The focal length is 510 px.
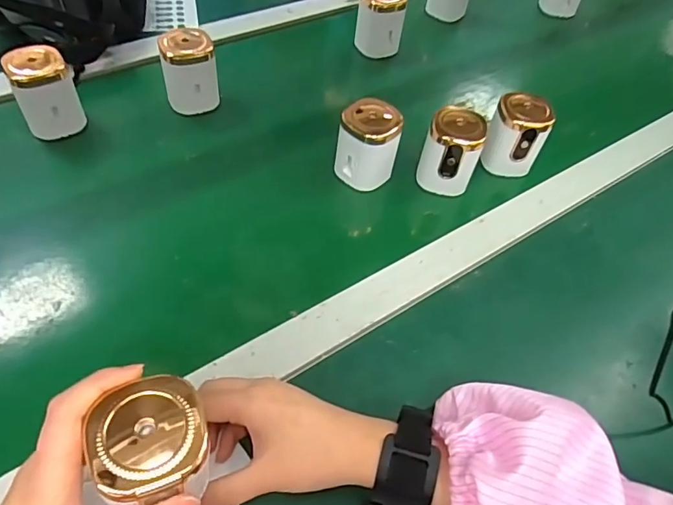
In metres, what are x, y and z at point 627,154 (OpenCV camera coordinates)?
(0.333, -0.112, 0.578)

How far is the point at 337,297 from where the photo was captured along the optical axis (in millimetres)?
433

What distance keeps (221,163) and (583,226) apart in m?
0.40

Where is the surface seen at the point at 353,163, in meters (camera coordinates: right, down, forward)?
(0.017, -0.089, 0.502)

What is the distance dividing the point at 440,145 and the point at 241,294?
0.878 feet

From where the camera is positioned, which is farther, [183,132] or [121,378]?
[183,132]

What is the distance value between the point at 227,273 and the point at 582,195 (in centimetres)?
39.3

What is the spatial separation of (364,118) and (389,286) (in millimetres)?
165

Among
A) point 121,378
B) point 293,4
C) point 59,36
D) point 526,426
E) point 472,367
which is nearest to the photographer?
point 121,378

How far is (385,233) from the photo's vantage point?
22.93 inches

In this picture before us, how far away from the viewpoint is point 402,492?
0.30 metres

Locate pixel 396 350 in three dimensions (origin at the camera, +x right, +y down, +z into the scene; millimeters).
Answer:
(49, 80, 414)

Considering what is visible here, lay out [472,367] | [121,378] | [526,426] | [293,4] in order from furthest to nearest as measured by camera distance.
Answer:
[293,4] → [472,367] → [526,426] → [121,378]

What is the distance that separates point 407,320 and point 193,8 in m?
0.55

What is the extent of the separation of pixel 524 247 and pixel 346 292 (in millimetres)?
187

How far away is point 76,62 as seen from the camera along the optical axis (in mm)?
594

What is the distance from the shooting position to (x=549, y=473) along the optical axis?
0.904ft

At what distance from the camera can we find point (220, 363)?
15.31 inches

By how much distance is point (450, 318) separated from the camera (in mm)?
439

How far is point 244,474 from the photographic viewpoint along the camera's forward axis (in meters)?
0.30

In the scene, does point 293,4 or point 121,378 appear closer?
point 121,378

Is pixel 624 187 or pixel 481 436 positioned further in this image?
pixel 624 187

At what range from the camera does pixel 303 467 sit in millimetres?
303
